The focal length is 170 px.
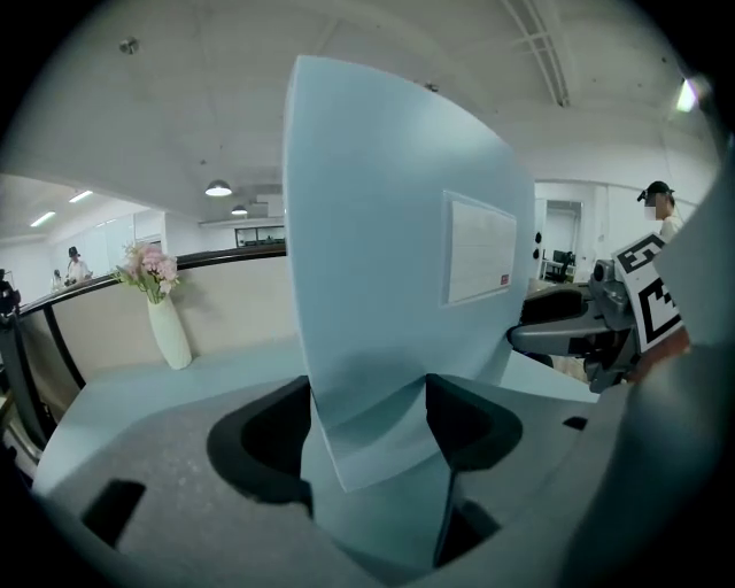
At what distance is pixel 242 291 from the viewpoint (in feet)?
1.29

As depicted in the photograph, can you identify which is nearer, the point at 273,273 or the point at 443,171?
the point at 443,171

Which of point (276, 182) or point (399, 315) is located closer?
point (399, 315)

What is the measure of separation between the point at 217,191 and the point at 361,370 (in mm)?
4212

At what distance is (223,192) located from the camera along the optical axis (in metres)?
2.57

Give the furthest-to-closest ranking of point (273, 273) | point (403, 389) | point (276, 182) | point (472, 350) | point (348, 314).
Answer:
point (276, 182) → point (273, 273) → point (472, 350) → point (403, 389) → point (348, 314)

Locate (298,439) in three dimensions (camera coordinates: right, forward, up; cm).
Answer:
(-3.4, 6.6, -7.3)

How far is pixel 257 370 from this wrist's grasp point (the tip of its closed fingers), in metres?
0.37

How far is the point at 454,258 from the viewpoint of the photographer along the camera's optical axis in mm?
82

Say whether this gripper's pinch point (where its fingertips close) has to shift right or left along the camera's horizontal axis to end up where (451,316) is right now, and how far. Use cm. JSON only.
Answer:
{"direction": "right", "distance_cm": 4.0}

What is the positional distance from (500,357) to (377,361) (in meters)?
0.13

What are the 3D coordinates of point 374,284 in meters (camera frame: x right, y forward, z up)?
(0.003, 0.065, 0.003)

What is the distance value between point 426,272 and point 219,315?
0.51 m

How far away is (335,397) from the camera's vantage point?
0.238 ft

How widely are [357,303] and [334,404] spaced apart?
5.2 centimetres

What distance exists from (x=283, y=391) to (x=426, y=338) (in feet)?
0.24

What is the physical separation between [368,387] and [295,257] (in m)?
0.07

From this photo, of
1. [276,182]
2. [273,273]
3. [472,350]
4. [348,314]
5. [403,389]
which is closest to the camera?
[348,314]

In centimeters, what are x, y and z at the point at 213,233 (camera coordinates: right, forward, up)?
(-550.9, 479.1, 207.4)

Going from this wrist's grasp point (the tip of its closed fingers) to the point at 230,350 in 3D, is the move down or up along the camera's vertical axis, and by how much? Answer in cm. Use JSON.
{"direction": "down", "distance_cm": 11.2}

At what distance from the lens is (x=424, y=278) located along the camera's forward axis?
7.5 centimetres

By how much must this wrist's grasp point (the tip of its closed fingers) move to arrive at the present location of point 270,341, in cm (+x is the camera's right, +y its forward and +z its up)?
(-29.0, 34.6, -9.3)

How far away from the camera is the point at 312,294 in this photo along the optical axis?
5.8cm

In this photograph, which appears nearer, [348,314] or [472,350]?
[348,314]

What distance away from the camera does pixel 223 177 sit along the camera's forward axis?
3.31 metres

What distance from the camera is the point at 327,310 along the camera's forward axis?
0.201ft

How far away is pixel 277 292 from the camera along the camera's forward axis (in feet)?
1.46
